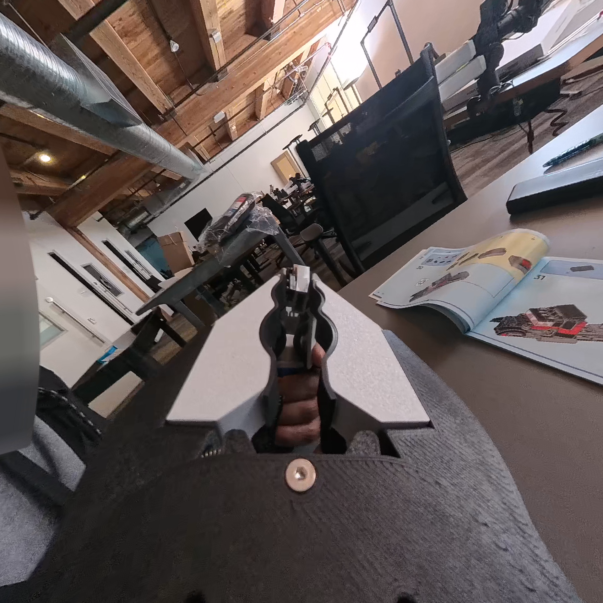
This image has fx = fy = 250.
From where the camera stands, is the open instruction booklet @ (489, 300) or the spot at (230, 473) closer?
The spot at (230, 473)
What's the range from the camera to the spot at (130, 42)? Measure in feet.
~10.4 ft
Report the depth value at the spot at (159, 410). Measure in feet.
~0.2 ft
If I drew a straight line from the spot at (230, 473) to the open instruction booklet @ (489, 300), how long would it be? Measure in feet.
~0.9 ft
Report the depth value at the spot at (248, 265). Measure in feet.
~11.6 ft
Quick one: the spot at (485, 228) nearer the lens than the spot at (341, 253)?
Yes
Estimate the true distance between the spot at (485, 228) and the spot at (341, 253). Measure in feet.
~9.3 ft
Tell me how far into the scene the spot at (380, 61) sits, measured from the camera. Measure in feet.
~13.0 ft
